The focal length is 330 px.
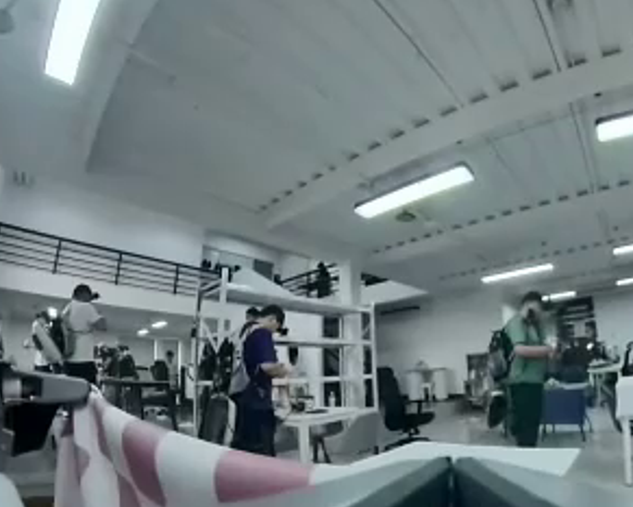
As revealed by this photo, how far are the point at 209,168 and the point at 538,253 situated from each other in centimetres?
485.8

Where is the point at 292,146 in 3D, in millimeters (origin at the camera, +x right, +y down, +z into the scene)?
(-235, -924, 2992)

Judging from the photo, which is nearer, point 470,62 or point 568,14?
point 568,14

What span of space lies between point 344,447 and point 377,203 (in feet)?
6.721

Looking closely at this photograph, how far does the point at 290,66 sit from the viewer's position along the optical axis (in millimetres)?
2169

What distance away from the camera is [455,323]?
522.1 centimetres

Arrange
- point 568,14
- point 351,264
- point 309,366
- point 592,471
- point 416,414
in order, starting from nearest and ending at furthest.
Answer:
point 568,14 → point 592,471 → point 416,414 → point 351,264 → point 309,366

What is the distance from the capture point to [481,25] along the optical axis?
5.176 ft

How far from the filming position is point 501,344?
241.2cm

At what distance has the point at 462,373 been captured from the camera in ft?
16.104

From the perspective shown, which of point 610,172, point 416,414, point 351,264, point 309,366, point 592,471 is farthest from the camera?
point 309,366

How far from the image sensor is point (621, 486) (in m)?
1.276

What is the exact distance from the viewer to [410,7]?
1611 mm

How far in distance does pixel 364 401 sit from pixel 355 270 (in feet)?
6.284

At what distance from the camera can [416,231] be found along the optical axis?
4.470 meters

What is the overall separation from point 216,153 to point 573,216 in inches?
165.01

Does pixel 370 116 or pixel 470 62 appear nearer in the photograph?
pixel 470 62

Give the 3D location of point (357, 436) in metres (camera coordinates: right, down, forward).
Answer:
(0.210, 1.252, 2.087)

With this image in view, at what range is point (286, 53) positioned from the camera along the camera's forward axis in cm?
207.0

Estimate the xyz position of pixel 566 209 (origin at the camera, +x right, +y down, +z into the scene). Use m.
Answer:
(2.990, -0.649, 3.231)

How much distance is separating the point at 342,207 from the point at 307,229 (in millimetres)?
806

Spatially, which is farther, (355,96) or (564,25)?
(355,96)

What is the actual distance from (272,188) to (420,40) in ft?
7.269
